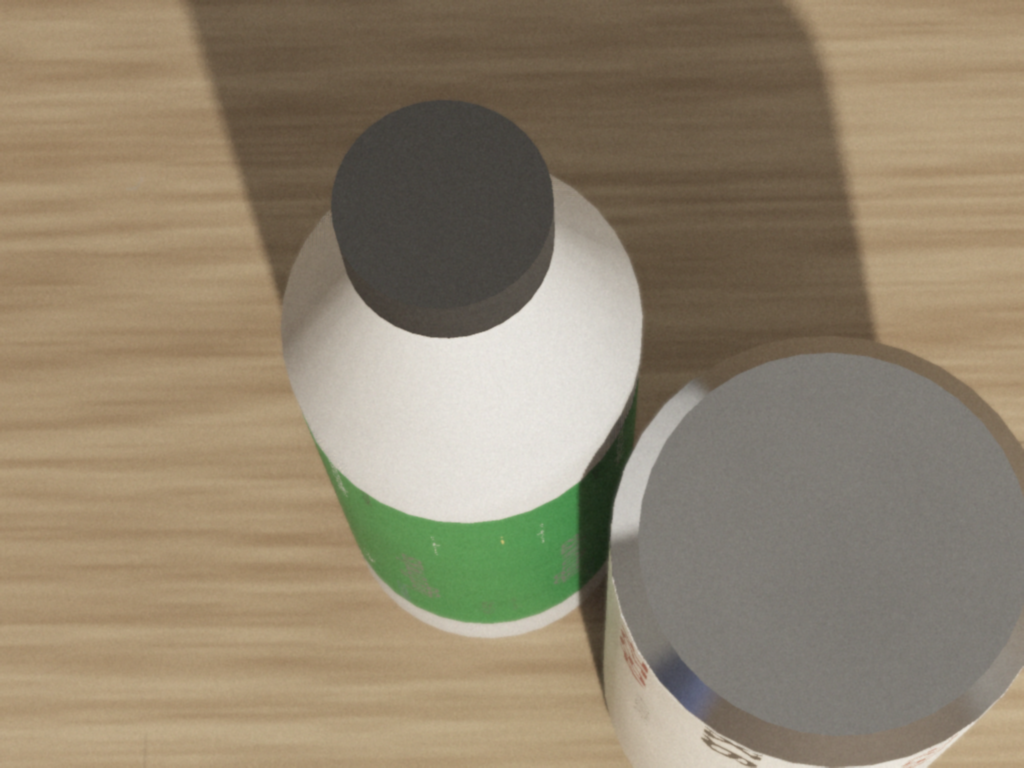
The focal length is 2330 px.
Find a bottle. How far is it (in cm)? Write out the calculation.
Pixel: (467, 368)
Edge pixels: (283, 357), (638, 379)
Apparent span = sqrt((638 - 283)^2 + (379 - 357)^2) = 356 px
True span: about 5.5 cm
Depth = focal length * true span / apparent span = 2330 * 5.5 / 356 = 36.0 cm
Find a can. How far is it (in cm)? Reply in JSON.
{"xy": [814, 564], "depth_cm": 34.4}
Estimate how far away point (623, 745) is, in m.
0.447
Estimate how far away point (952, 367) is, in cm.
47.9
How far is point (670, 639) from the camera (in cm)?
34.1
